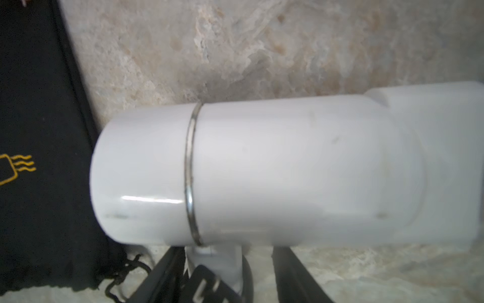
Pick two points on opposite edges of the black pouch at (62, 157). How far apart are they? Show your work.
True size ≈ 18.9 cm
Edge pixels: (62, 21), (62, 286)
Size in pixels = 286 - 21 = 265 px
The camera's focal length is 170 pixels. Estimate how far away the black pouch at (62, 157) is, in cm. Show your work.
Distance = focal length × true size / size in pixels = 170 × 18.9 / 265 = 12.1 cm
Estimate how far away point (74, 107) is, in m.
0.119
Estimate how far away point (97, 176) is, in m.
0.067
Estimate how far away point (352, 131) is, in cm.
6.3
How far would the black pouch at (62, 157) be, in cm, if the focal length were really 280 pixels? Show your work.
Distance = focal length × true size / size in pixels = 280 × 18.9 / 265 = 20.0 cm
